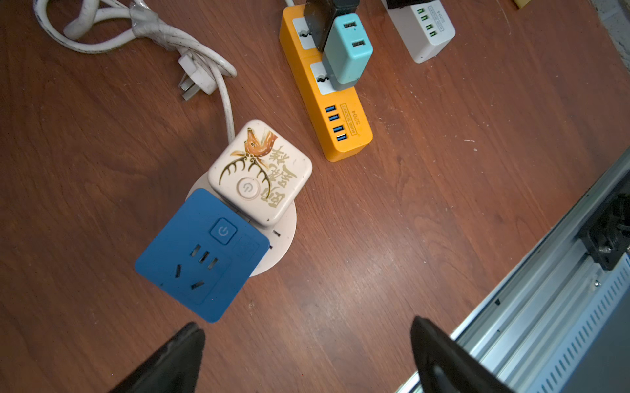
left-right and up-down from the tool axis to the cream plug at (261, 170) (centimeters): 3.4 left, 3.6 up
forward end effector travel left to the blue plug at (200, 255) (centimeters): 4.4
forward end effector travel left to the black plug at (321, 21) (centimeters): 20.3
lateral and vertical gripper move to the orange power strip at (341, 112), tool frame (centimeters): 3.2 right, 5.9 up
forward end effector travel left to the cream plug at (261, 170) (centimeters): 8.0
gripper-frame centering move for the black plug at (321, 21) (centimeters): 1.0 right, 13.7 up
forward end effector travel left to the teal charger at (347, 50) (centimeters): 16.9
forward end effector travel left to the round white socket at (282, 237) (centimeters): 10.6
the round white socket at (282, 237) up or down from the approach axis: down
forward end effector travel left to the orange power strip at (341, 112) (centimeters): 18.9
